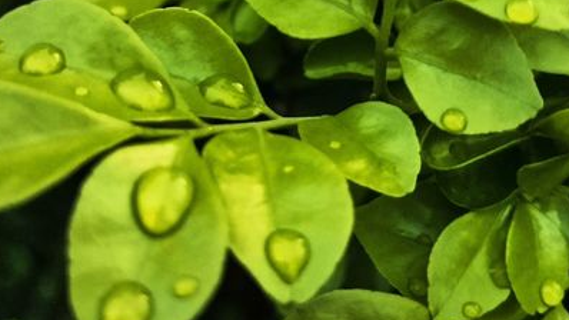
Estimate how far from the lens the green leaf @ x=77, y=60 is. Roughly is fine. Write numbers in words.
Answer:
Ten centimetres
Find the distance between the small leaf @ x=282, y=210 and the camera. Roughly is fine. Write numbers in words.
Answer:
Ten centimetres
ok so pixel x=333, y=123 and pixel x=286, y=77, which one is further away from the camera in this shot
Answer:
Pixel x=286, y=77
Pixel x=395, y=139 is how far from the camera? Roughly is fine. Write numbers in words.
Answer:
Eleven centimetres
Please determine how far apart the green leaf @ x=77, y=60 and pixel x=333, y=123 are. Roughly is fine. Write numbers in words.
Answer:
Two centimetres
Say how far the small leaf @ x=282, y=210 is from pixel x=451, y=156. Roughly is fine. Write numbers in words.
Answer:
Two centimetres
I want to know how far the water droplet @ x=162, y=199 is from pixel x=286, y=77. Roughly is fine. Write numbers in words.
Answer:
Six centimetres
